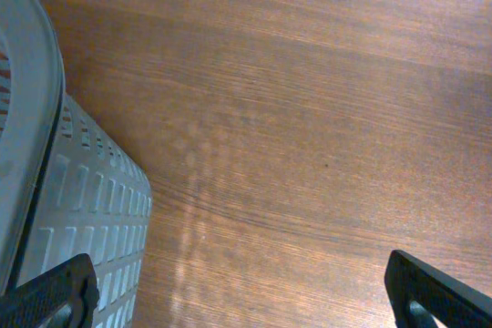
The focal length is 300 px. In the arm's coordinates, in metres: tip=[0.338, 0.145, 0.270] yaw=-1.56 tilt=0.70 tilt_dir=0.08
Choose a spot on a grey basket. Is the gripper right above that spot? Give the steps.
Grey basket: pixel (13, 164)
Where the gripper would land: (254, 246)
Gap right in the picture ≈ -0.091 m
Gap up in the picture ≈ 0.038 m
Picture right, in the arm's axes = (cos(yaw), sin(yaw)) = (cos(-1.56), sin(-1.56)) = (0.011, -1.000)
Picture up, in the arm's axes = (-sin(yaw), cos(yaw)) = (1.000, 0.011)
Move = gap right × picture right + gap up × picture up = -0.091 × (0.011, -1.000) + 0.038 × (1.000, 0.011) = (0.037, 0.091) m
Goal = tip + move = (0.338, 0.145) + (0.037, 0.091) = (0.375, 0.236) m
Length of the move = √(0.037² + 0.091²) = 0.098 m
Lined up (within 0.02 m)? 0.098 ≥ 0.02, so no
